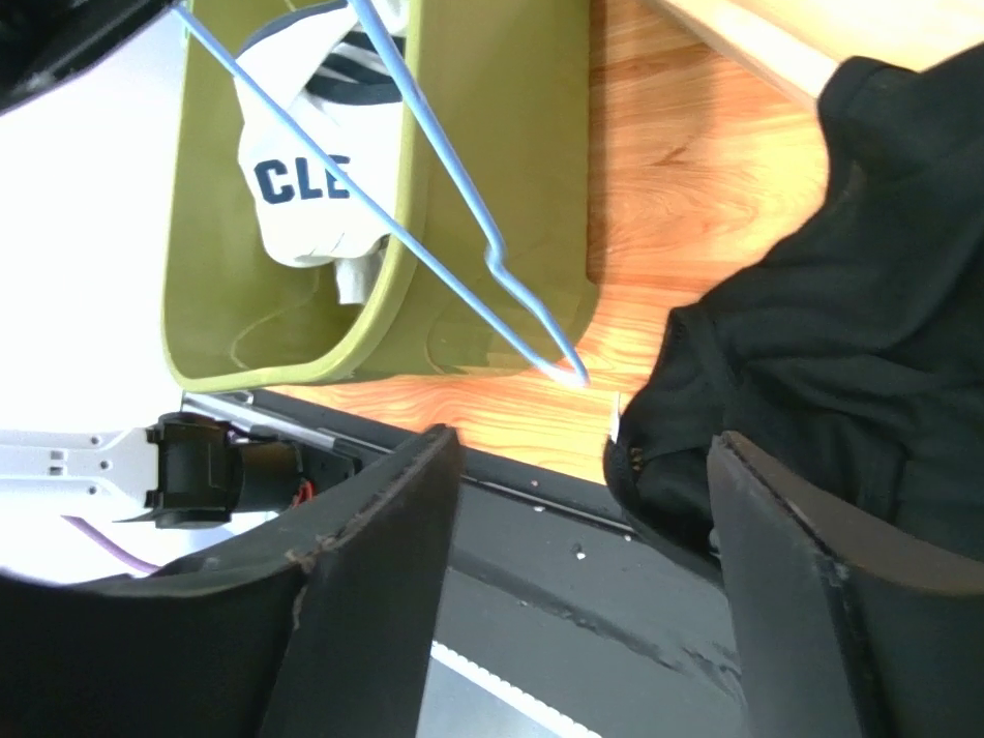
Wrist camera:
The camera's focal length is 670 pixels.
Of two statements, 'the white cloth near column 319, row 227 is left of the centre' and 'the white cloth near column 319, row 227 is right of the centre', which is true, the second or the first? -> the first
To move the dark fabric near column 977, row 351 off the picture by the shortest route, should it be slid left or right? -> right
